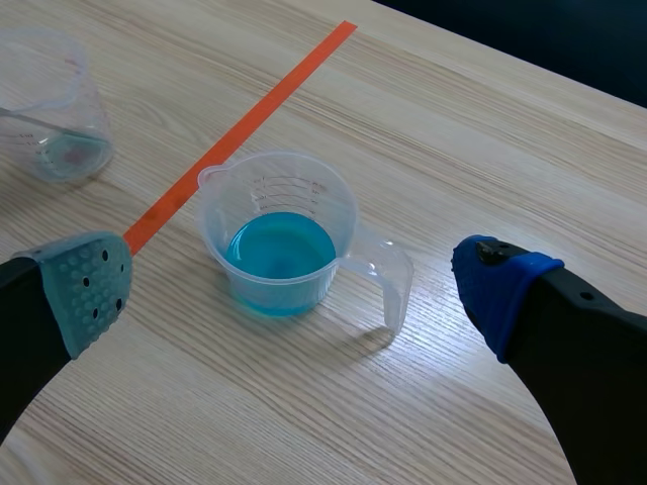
checking depth order, the point at [495, 172] or the point at [128, 194] nearer the camera? Reply in plain English.
The point at [128, 194] is nearer.
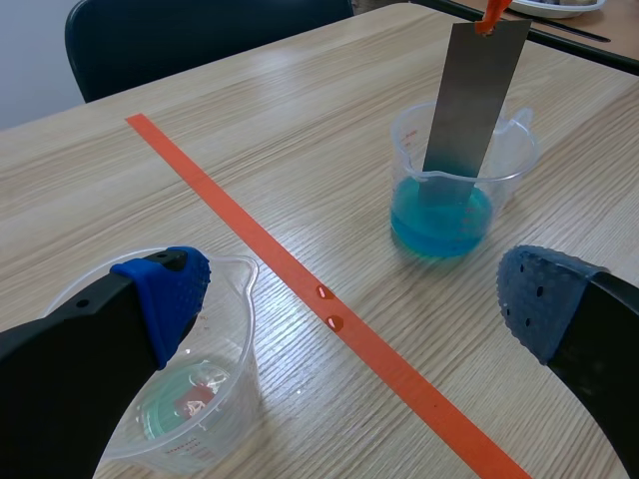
checking depth order, the point at [381, 50] or the point at [273, 362] nearer the camera? Reply in plain English.
The point at [273, 362] is nearer.
